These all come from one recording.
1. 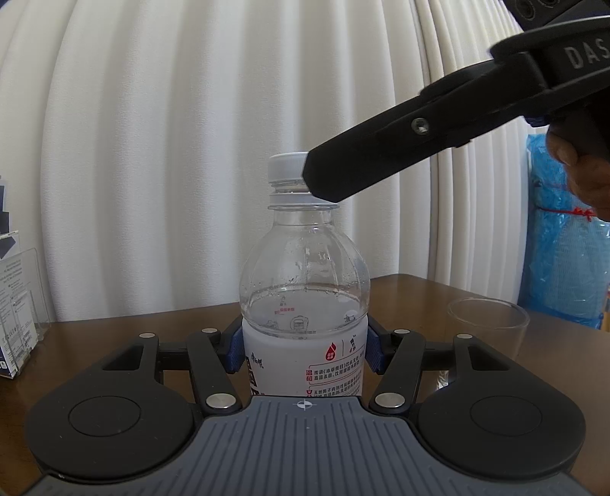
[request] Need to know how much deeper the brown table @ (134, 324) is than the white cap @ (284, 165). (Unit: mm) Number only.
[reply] 257
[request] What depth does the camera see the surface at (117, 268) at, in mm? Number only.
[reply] 385
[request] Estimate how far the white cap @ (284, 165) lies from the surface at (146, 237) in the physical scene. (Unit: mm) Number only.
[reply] 393
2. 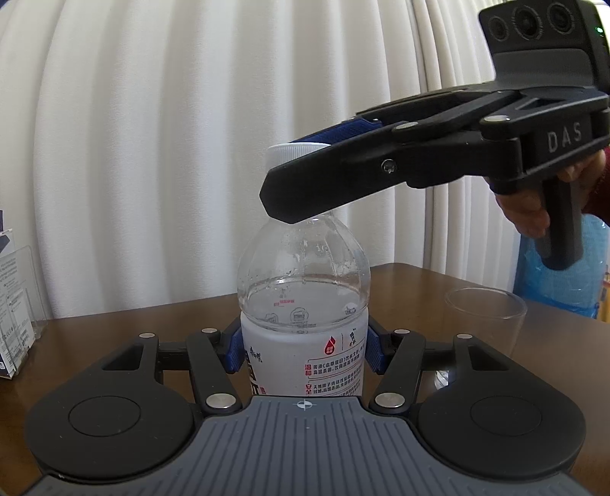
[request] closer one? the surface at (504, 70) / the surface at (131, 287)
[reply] surface at (504, 70)
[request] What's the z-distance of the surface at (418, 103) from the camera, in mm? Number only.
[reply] 126
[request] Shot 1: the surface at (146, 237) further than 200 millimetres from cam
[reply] Yes.
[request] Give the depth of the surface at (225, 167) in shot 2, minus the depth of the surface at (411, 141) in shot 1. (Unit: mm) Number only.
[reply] 381
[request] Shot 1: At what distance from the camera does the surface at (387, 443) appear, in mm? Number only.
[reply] 45
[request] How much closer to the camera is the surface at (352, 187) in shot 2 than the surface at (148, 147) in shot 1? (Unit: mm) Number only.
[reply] 302
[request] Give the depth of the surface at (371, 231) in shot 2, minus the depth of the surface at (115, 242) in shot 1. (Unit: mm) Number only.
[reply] 237
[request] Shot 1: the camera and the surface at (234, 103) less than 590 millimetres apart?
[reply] Yes.
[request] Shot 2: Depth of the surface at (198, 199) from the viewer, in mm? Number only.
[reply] 431
